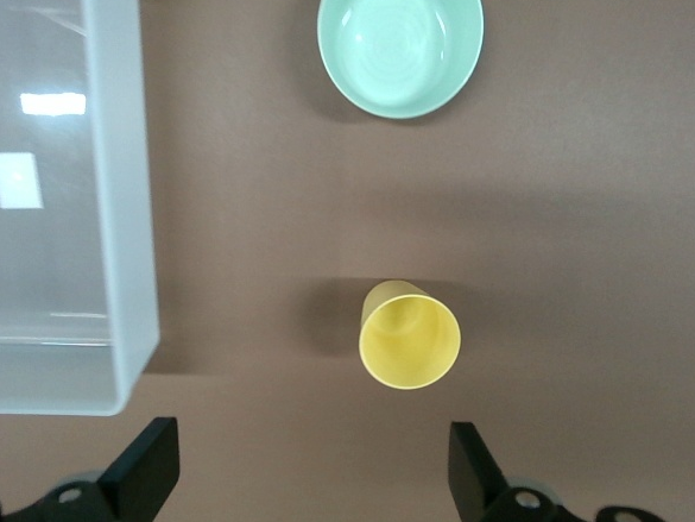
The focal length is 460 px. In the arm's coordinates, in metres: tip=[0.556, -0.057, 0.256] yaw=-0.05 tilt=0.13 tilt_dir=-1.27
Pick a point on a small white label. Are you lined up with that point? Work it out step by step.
Small white label: pixel (13, 169)
Spot straight below the gripper: (318, 281)
Offset right in the picture ≈ -0.254 m
Offset up in the picture ≈ 0.104 m
Picture right, in the arm's axes = (cos(yaw), sin(yaw)) = (cos(-0.05), sin(-0.05)) = (0.999, -0.050)
Picture up, in the arm's axes = (-sin(yaw), cos(yaw)) = (0.050, 0.999)
Move = offset right × picture right + offset up × picture up = -0.254 × (0.999, -0.050) + 0.104 × (0.050, 0.999) = (-0.249, 0.117) m
New position = tip + move = (0.556, -0.057) + (-0.249, 0.117) = (0.307, 0.060) m
Length of the move = √((-0.249)² + 0.117²) = 0.275 m
Lined up (within 0.02 m)? 0.275 ≥ 0.02, so no
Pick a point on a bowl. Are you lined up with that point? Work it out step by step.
Bowl: pixel (399, 42)
Spot straight below the gripper: (318, 281)
Offset right in the picture ≈ 0.071 m
Offset up in the picture ≈ 0.199 m
Picture right, in the arm's axes = (cos(yaw), sin(yaw)) = (cos(-0.05), sin(-0.05)) = (0.999, -0.050)
Picture up, in the arm's axes = (-sin(yaw), cos(yaw)) = (0.050, 0.999)
Move = offset right × picture right + offset up × picture up = 0.071 × (0.999, -0.050) + 0.199 × (0.050, 0.999) = (0.081, 0.195) m
New position = tip + move = (0.556, -0.057) + (0.081, 0.195) = (0.637, 0.138) m
Length of the move = √(0.081² + 0.195²) = 0.211 m
Lined up (within 0.02 m)? 0.211 ≥ 0.02, so no
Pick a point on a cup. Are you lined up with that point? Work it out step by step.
Cup: pixel (409, 341)
Spot straight below the gripper: (318, 281)
Offset right in the picture ≈ 0.078 m
Offset up in the picture ≈ -0.051 m
Picture right, in the arm's axes = (cos(yaw), sin(yaw)) = (cos(-0.05), sin(-0.05)) = (0.999, -0.050)
Picture up, in the arm's axes = (-sin(yaw), cos(yaw)) = (0.050, 0.999)
Move = offset right × picture right + offset up × picture up = 0.078 × (0.999, -0.050) + (-0.051) × (0.050, 0.999) = (0.075, -0.055) m
New position = tip + move = (0.556, -0.057) + (0.075, -0.055) = (0.631, -0.112) m
Length of the move = √(0.075² + (-0.055)²) = 0.093 m
Lined up (within 0.02 m)? 0.093 ≥ 0.02, so no
